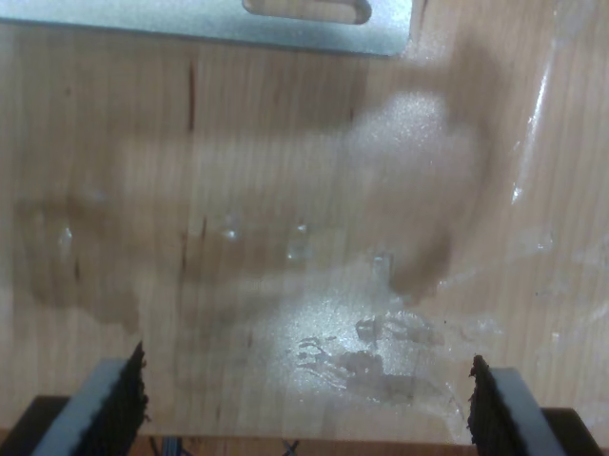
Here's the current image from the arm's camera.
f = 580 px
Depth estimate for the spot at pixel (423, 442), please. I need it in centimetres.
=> 17.7cm.
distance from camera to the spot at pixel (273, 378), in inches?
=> 6.6in.
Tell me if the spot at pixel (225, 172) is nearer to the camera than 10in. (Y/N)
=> Y.
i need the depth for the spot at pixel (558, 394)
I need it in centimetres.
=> 17.9cm.
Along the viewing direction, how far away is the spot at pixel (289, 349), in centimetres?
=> 16.6cm.
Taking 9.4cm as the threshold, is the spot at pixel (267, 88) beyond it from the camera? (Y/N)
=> Y.
